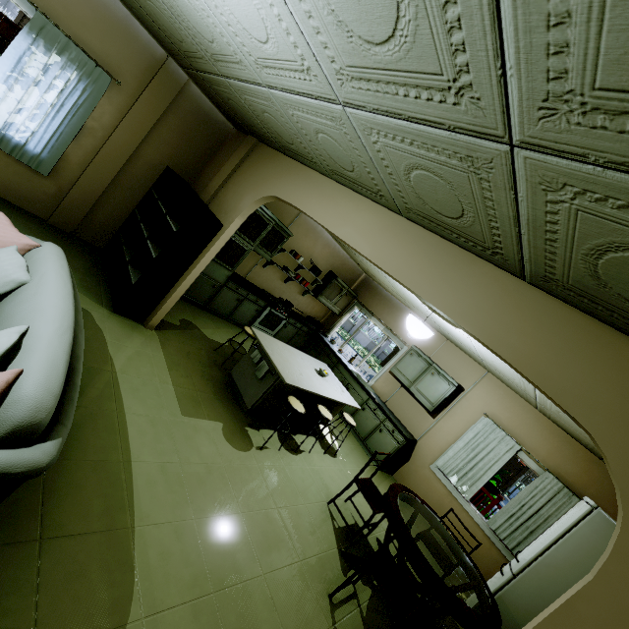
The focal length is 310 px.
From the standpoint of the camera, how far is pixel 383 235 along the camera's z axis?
249cm

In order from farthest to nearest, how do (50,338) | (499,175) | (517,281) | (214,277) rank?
(214,277)
(517,281)
(50,338)
(499,175)

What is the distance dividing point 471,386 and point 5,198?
7952mm

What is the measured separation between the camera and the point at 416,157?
156cm

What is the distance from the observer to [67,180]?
14.1 ft

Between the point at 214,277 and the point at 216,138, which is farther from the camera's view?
the point at 214,277

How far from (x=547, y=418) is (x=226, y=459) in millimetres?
5281

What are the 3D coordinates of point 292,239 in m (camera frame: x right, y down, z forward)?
(-0.48, -1.62, 6.77)

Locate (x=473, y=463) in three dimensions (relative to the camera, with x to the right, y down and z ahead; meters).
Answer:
(2.84, 2.66, 5.62)

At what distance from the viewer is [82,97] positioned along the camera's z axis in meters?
3.90

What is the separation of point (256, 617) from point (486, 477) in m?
4.77

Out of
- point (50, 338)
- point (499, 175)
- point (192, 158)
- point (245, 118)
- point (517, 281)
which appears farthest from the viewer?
point (192, 158)

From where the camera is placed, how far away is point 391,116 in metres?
1.44

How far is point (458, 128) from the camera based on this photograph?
1.17 m

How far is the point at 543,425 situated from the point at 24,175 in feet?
28.2

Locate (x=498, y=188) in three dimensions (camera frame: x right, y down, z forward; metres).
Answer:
(0.75, -0.51, 1.28)

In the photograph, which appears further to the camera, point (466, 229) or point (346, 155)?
point (346, 155)

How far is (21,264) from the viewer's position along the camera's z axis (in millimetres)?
2037

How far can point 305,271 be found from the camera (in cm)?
749

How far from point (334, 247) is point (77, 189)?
492 centimetres

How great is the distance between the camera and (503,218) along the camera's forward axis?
1.43 metres

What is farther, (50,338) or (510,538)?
(510,538)

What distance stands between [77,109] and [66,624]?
16.6ft
